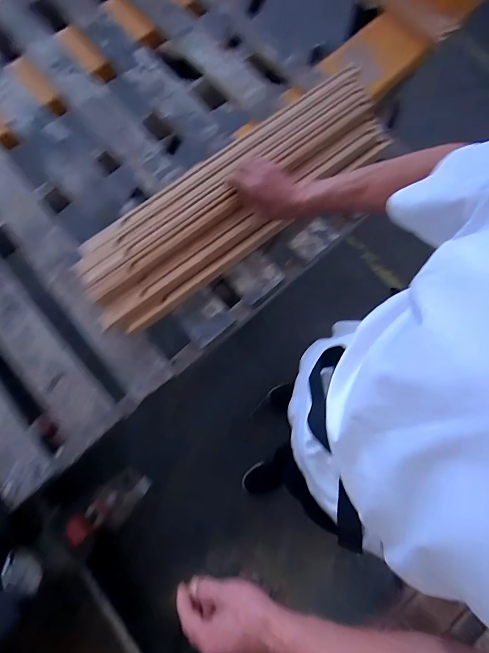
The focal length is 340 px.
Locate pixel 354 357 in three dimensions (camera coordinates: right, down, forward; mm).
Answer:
(133, 37, 413)

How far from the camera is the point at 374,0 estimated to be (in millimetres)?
1100

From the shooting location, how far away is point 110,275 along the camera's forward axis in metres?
0.60

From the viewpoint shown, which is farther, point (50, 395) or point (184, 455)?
point (184, 455)

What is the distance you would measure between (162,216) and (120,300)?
0.17 metres

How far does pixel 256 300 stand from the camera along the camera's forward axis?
0.71m

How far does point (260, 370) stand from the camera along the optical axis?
74.36 inches

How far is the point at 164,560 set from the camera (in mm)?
1353

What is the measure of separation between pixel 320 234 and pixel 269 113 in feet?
1.19

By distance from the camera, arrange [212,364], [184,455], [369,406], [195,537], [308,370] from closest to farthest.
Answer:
[369,406]
[308,370]
[195,537]
[184,455]
[212,364]

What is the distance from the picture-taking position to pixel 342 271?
1546mm

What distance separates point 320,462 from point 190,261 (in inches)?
16.25

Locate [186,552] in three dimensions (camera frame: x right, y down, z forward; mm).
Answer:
(-234, 914, 1428)

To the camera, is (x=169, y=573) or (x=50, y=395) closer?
(x=50, y=395)

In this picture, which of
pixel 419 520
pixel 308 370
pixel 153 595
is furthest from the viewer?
pixel 153 595

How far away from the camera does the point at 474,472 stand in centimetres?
20.7

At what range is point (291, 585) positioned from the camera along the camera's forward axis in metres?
1.30

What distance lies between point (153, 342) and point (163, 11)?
1.00 meters

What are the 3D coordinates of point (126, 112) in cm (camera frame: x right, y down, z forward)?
(-29.0, -53.1, 83.8)

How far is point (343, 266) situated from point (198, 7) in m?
1.04

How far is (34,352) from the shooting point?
26.44 inches

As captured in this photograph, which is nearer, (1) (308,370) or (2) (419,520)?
(2) (419,520)

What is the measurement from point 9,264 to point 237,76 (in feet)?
2.21
